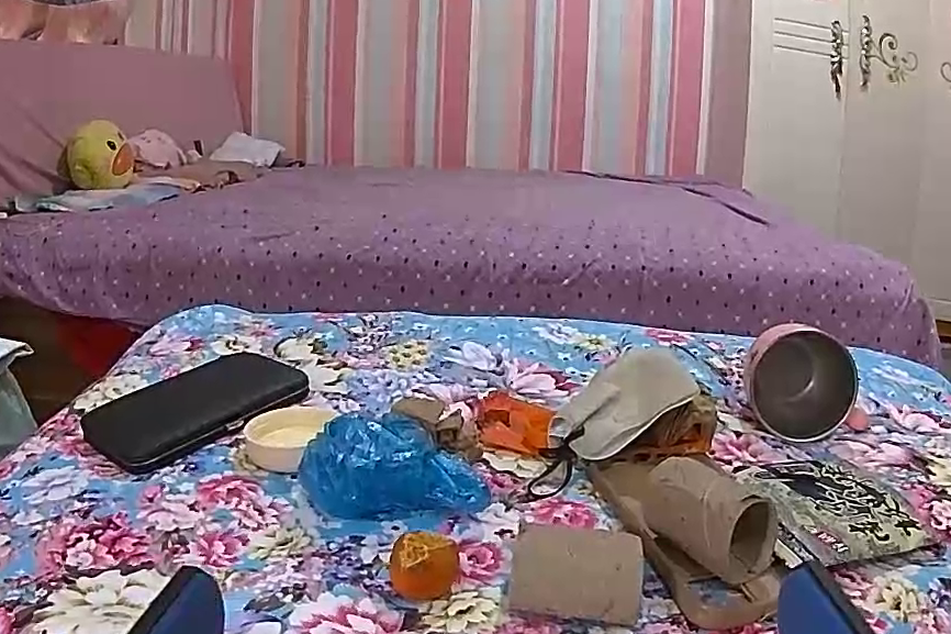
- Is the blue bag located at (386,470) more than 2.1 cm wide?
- yes
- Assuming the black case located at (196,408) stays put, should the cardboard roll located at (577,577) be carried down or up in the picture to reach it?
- up
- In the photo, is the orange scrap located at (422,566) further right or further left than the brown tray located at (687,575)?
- left
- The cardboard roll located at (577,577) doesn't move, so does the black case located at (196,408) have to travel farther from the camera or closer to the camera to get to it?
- closer
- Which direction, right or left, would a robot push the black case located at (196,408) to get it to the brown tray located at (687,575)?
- right
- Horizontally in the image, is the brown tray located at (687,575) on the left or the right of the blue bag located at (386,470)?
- right
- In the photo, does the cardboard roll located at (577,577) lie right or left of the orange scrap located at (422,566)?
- right
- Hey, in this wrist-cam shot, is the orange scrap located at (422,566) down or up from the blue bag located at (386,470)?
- down
